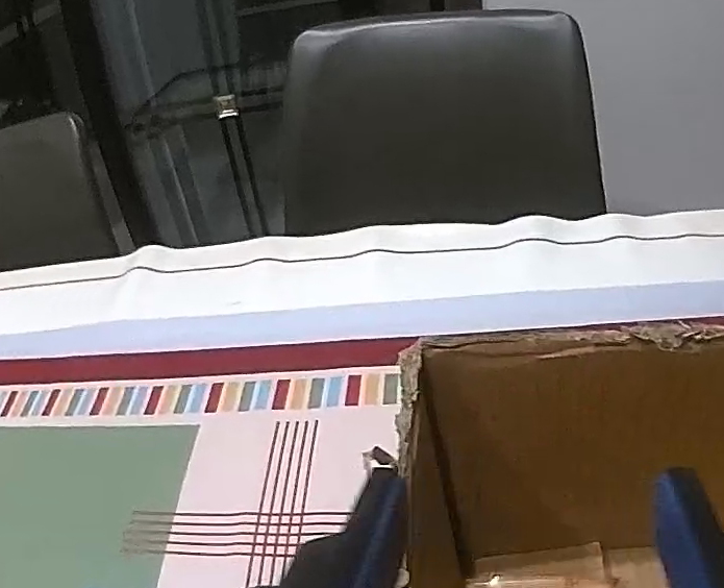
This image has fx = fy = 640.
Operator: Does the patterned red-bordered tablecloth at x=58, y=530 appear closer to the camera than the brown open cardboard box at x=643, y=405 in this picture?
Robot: No
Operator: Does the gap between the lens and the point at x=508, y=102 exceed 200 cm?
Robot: No
